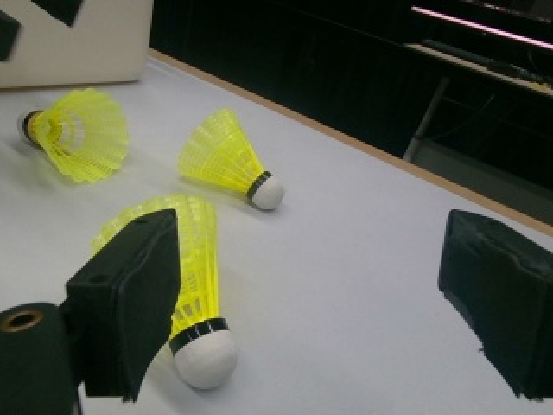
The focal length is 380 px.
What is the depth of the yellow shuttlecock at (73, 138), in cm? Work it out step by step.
Real size ≈ 6.3 cm
Opposite edges: (52, 161), (112, 98)
Apparent size = sqrt((112 - 52)^2 + (161 - 98)^2) = 87 px
Distance = focal length * real size / apparent size = 380 * 6.3 / 87 = 27.5 cm
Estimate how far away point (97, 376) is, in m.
0.07
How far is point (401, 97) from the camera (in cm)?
158.6
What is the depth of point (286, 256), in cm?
25.8
